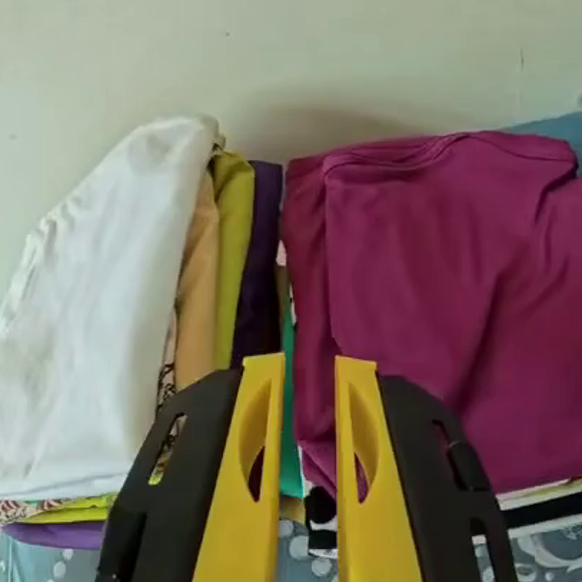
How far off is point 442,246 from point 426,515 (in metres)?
0.215

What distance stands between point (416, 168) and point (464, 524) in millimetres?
275

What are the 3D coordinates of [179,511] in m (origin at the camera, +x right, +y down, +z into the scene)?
(-0.022, 0.040, 0.066)

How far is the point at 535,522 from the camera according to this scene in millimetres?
197

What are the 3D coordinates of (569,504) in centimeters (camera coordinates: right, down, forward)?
(18.3, 13.0, 19.6)

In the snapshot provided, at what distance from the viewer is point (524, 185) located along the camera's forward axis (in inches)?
10.24

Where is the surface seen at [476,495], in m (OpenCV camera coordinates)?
(0.038, 0.040, 0.068)

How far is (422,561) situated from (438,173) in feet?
0.922

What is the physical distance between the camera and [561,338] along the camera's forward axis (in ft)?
0.620

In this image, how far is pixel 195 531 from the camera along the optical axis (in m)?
0.062

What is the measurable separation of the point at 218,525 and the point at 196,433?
2.4 centimetres

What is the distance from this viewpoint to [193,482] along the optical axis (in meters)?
0.072

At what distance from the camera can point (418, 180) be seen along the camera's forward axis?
0.288 meters

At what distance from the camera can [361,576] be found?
0.055 m

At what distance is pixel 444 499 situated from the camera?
0.067 m

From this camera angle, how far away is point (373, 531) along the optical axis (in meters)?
0.062

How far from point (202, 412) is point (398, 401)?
4.8 centimetres
